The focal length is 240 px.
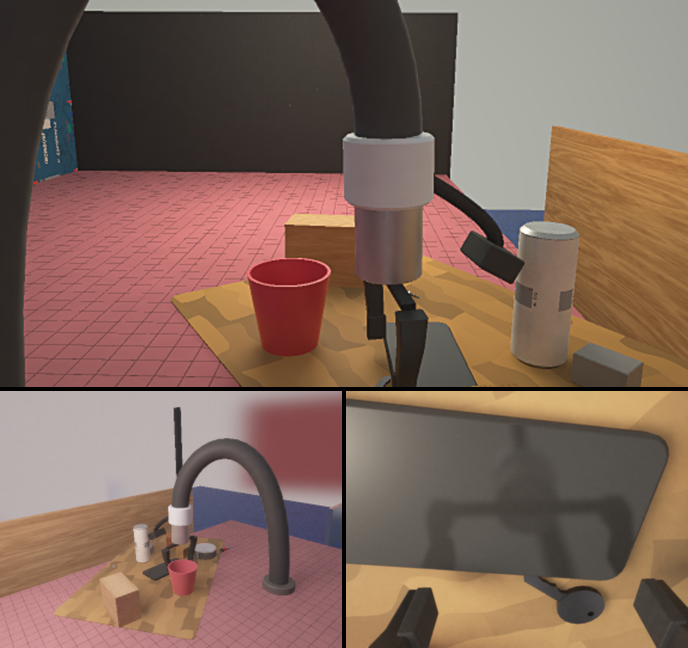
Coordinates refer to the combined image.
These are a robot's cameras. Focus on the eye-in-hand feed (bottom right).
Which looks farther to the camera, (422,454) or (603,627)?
(603,627)

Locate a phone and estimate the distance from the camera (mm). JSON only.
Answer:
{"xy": [494, 491], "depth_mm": 99}

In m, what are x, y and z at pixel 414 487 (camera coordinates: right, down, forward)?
(-0.042, -0.013, 0.097)

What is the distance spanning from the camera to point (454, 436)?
0.088 m

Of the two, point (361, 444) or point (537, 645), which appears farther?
point (537, 645)

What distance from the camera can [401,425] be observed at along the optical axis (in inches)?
3.39

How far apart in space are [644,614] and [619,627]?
0.168ft

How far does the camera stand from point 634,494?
0.329 feet

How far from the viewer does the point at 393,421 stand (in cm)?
8.5

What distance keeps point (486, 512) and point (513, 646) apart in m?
0.106

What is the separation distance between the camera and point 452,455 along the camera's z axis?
0.091 meters

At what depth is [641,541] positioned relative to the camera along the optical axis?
4.80 inches

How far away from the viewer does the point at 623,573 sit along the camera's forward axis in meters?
0.132

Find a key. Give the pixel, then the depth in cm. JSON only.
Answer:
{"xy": [572, 600], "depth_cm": 13.6}

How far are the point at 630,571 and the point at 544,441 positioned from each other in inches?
3.47

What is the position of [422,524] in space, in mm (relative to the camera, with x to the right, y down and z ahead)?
(-42, 2, 105)

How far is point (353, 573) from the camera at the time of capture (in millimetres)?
128
